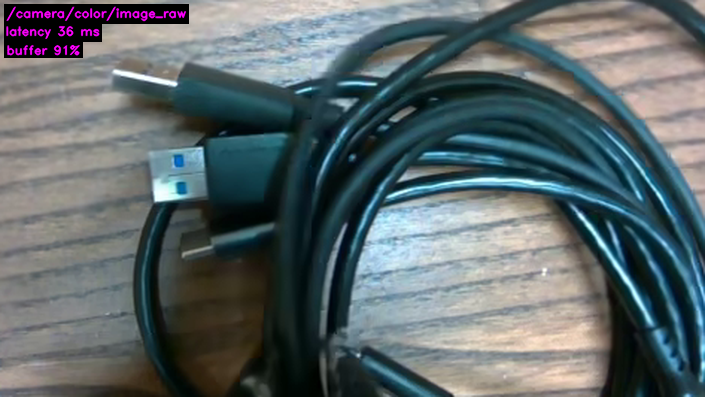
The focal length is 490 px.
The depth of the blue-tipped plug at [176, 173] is 4 inches.
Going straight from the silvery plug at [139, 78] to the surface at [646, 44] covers 5 inches.
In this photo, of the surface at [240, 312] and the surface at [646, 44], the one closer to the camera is the surface at [240, 312].
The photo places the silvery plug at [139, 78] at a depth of 4 inches.
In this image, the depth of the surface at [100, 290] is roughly 4 inches.
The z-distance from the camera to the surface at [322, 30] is 5 inches.
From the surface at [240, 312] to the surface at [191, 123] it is 2 inches.
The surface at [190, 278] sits 4 inches from the camera.
